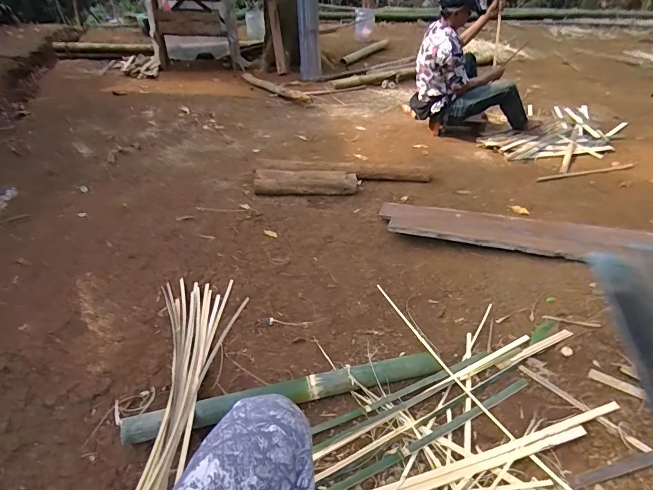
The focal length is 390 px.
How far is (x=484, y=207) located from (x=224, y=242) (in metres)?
1.157

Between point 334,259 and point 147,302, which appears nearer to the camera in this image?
point 147,302

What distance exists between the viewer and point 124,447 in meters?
0.845

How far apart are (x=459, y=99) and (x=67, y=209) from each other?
2285 mm

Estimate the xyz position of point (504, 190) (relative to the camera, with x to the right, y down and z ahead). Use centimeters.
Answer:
(85.6, -26.1, 186.4)

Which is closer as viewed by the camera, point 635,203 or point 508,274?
point 508,274

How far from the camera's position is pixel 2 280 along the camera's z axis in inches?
55.73

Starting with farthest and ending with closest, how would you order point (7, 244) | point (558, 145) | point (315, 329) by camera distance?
point (558, 145) → point (7, 244) → point (315, 329)

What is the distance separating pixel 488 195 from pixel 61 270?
1.837 metres

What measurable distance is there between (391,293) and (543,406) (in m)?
0.524

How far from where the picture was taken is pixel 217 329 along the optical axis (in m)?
1.127

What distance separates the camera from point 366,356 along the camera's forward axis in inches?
41.64

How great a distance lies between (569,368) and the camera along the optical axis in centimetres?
98.8

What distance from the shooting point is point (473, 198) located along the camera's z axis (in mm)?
1835

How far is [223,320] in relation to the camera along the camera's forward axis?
1169 millimetres

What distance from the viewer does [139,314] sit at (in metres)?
1.195

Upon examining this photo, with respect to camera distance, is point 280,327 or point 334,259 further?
point 334,259

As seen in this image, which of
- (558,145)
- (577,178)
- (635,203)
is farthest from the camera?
(558,145)

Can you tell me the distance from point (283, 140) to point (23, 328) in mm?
1805

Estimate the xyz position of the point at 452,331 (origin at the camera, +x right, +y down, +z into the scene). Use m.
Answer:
(0.364, 0.250, 1.121)

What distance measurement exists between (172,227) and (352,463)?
3.952 ft

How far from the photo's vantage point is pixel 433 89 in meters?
2.334

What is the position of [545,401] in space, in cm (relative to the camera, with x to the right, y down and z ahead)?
(51.8, 36.9, 91.7)
